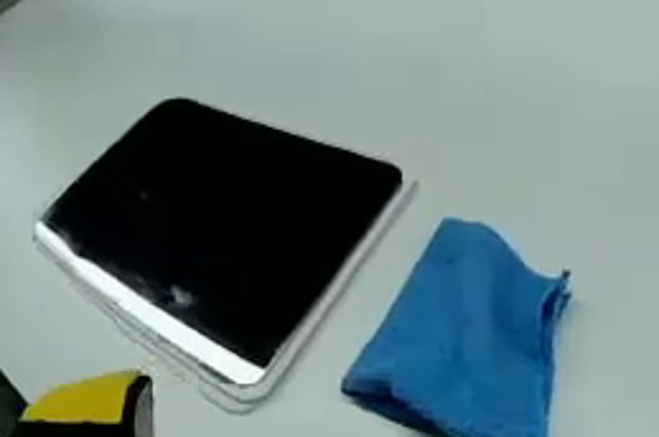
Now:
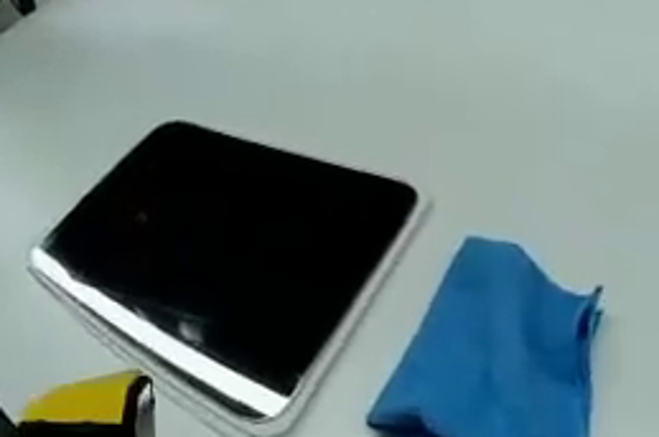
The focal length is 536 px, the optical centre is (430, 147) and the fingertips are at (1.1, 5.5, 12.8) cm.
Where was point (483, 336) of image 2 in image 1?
[455, 312]
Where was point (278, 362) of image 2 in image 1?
[261, 332]
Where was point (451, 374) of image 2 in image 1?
[423, 348]
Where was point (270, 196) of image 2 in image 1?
[264, 174]
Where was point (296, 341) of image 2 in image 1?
[279, 312]
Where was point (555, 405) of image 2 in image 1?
[520, 380]
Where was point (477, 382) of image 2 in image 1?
[447, 356]
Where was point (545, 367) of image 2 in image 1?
[511, 343]
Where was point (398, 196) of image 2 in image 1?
[384, 177]
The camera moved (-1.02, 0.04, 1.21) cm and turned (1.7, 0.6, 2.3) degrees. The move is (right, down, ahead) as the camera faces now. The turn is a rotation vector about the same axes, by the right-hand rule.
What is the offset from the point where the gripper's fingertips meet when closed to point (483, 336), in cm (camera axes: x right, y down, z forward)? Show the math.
Same point in image 1: (455, 312)
Lens distortion: too large to triangulate
Depth: about 21.3 cm
Right of the camera: about 2.2 cm
Down from the camera: about 7.9 cm
Offset = (right, down, depth) - fingertips = (2.2, 7.9, 21.3) - (1.1, 5.5, 12.8) = (1.1, 2.4, 8.5) cm
Would closing now pinch that exact spot? no
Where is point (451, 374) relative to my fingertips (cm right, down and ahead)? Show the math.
Same point in image 1: (423, 348)
Lens distortion: too large to triangulate
Depth: about 20.0 cm
Right of the camera: about 0.9 cm
Down from the camera: about 9.1 cm
Offset = (right, down, depth) - fingertips = (0.9, 9.1, 20.0) - (1.1, 5.5, 12.8) = (-0.2, 3.6, 7.2) cm
Would closing now pinch that exact spot? no
